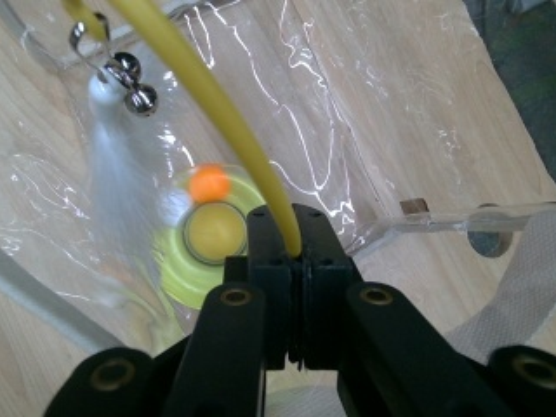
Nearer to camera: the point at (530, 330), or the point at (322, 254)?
point at (322, 254)

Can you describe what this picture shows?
A black gripper holds a yellow cord or rod over a clear plastic bag on a pale wooden surface, with a fluffy white tuft with silver bells and a green round object with an orange ball nearby.

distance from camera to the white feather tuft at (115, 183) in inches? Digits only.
10.9

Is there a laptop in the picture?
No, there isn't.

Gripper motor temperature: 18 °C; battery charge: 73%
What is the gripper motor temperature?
The gripper motor temperature is 18 °C.

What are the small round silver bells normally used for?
Making a jingling sound.

